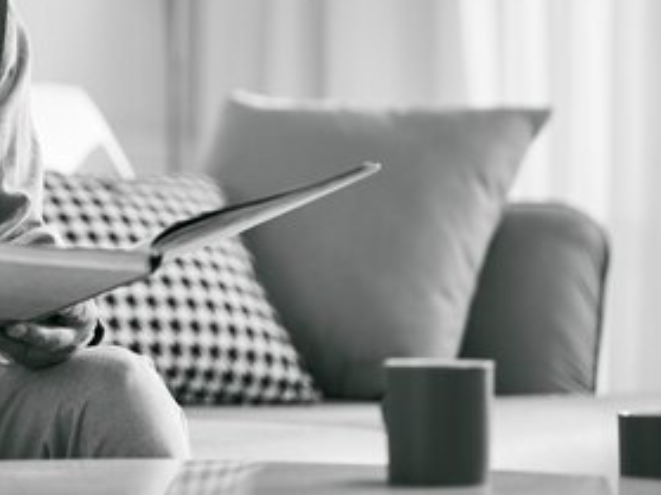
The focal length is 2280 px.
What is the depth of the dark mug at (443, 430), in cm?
157.6
